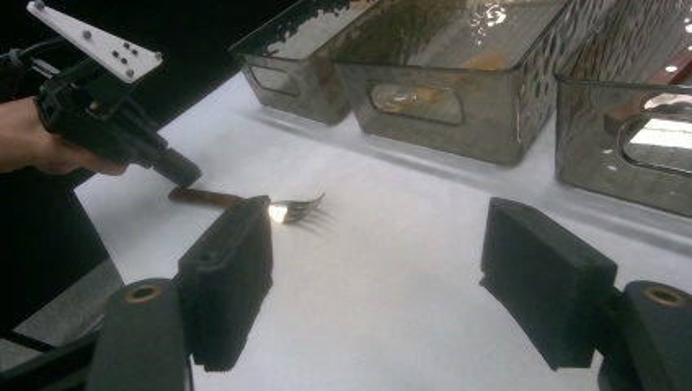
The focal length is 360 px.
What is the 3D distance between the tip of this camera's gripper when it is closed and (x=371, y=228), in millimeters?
145

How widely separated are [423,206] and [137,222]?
0.983 ft

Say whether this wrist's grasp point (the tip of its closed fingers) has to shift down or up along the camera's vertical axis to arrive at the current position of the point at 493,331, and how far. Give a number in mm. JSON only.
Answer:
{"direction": "down", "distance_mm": 63}

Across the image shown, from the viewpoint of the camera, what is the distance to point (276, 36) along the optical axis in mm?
448

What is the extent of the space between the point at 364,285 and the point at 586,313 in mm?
164

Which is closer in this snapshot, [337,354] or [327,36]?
[337,354]

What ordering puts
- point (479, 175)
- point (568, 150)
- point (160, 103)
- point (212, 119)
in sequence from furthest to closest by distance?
point (160, 103) > point (212, 119) > point (479, 175) > point (568, 150)

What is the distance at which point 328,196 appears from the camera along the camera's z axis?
0.296 metres

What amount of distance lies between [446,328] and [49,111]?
33.7 centimetres

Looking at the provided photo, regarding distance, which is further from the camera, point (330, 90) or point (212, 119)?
point (212, 119)

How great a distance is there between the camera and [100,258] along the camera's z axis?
1326 millimetres

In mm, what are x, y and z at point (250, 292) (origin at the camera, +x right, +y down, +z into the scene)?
(-22, 22, 81)

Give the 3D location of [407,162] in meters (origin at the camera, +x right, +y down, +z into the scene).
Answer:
(0.051, -0.028, 0.291)

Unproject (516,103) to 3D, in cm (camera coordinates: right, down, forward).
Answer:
(10.4, -5.6, 21.4)

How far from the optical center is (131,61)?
0.943 ft

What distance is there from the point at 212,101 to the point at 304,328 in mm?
414

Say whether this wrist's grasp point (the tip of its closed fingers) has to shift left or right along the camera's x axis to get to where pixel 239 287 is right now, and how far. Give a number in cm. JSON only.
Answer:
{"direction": "left", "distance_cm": 3.1}

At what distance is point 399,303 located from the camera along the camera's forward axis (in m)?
0.208

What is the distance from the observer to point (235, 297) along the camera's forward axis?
0.235 feet

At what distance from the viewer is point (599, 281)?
6.6 cm

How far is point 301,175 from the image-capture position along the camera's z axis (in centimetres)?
32.9

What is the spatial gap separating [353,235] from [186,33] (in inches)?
43.39

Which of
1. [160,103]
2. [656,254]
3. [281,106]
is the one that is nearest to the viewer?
[656,254]

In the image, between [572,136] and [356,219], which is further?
[356,219]

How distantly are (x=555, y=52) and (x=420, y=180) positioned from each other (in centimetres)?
12.3

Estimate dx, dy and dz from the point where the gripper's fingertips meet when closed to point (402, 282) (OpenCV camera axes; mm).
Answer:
(26, 47, 105)

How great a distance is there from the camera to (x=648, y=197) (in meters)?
0.188
